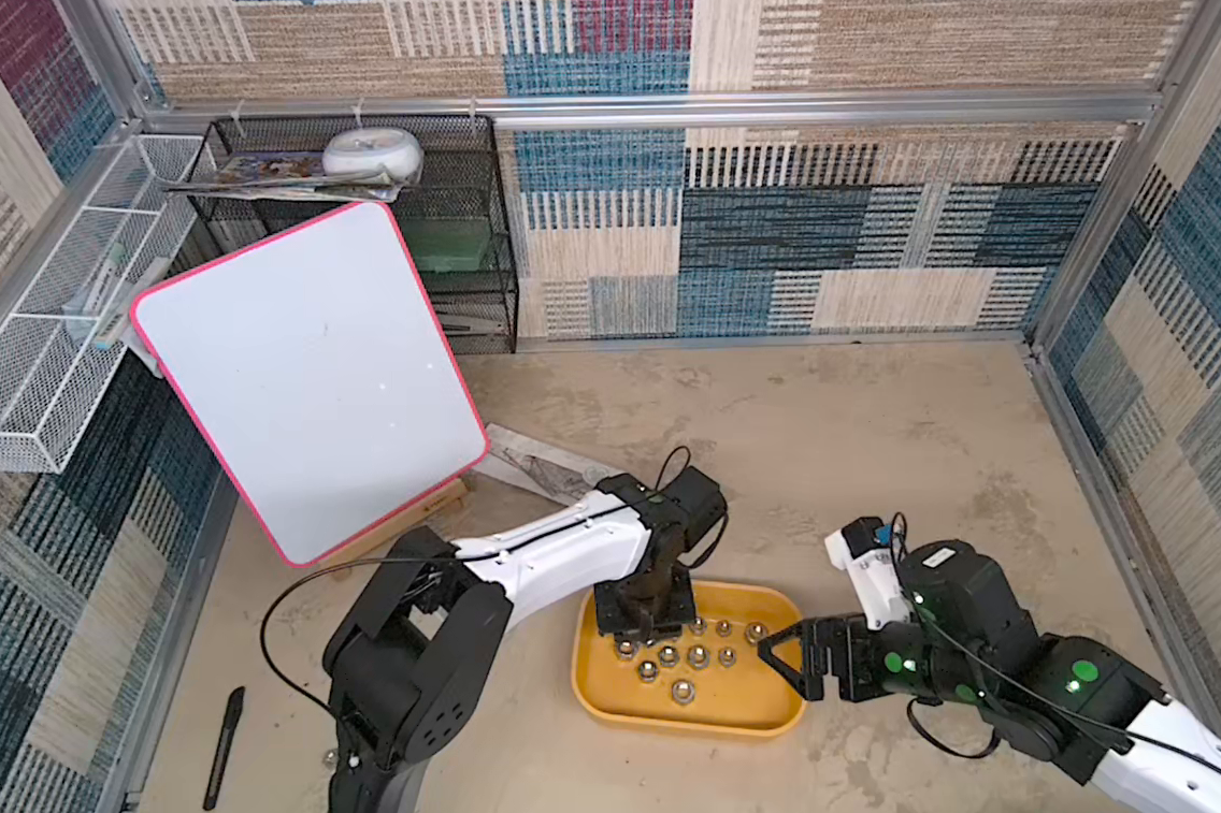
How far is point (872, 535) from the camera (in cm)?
69.3
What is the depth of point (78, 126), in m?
0.86
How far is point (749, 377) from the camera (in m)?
1.20
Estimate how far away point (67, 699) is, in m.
0.83
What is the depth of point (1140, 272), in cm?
103.9
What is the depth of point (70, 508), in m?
0.84
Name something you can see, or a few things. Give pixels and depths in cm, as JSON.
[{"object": "yellow plastic storage box", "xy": [709, 677], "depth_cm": 90.5}, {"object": "white round device", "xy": [393, 157], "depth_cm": 89.5}, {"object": "wooden whiteboard easel", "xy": [457, 492], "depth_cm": 100.7}, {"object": "black mesh shelf rack", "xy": [258, 188], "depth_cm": 80.7}, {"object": "white wire basket", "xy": [25, 405], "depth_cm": 71.4}]
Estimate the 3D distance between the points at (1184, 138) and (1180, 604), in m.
0.55
